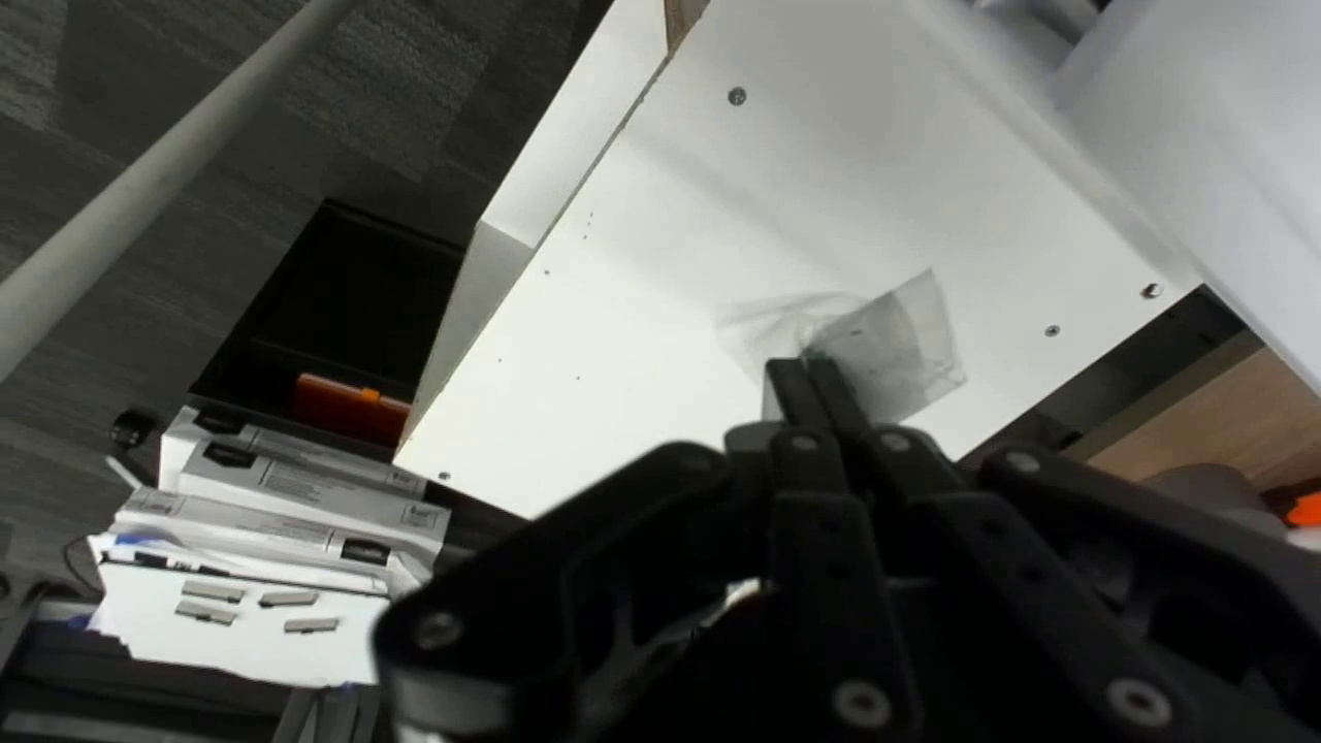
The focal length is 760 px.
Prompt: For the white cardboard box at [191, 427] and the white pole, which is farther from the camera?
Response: From the camera's viewpoint, the farther of the white cardboard box at [191, 427] and the white pole is the white cardboard box.

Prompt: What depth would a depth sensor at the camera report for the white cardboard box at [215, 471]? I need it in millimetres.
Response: Relative to the camera, the white cardboard box at [215, 471] sits at a depth of 821mm.

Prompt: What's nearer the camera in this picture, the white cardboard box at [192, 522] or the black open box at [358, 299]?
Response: Between the white cardboard box at [192, 522] and the black open box at [358, 299], the one closer to the camera is the white cardboard box.

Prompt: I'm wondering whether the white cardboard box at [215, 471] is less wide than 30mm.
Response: No

